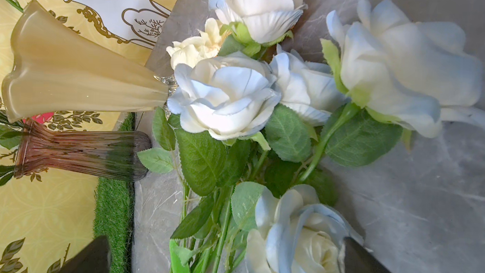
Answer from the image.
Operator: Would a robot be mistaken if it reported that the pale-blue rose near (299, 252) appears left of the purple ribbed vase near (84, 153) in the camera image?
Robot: yes
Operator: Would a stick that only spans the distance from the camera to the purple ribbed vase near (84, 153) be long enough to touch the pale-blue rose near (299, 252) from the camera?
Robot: yes
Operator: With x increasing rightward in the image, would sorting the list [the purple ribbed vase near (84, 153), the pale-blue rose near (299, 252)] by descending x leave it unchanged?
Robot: no
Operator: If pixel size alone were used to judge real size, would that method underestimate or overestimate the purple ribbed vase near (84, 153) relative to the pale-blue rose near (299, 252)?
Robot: underestimate
